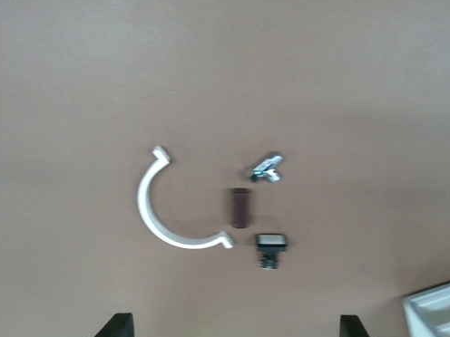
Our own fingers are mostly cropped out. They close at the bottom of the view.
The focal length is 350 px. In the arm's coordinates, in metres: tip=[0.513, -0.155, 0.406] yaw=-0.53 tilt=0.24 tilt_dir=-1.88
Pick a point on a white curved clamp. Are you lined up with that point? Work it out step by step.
White curved clamp: at (153, 225)
Spot straight below the gripper: (237, 158)
Offset right in the image ~ -0.138 m
Offset up in the image ~ -0.101 m
Image right, in the arm's axes = (cos(yaw), sin(yaw)) = (cos(-0.53), sin(-0.53)) = (0.863, -0.506)
Image up, in the arm's axes = (-sin(yaw), cos(yaw)) = (0.506, 0.863)
Move = offset right * image right + offset up * image up = -0.138 * (0.863, -0.506) + (-0.101) * (0.506, 0.863) = (-0.170, -0.017) m
Goal = tip + move = (0.513, -0.155) + (-0.170, -0.017) = (0.343, -0.172) m
Length of the move = sqrt((-0.170)**2 + (-0.017)**2) = 0.171 m
Lined up (within 0.02 m)? 0.171 >= 0.02, so no
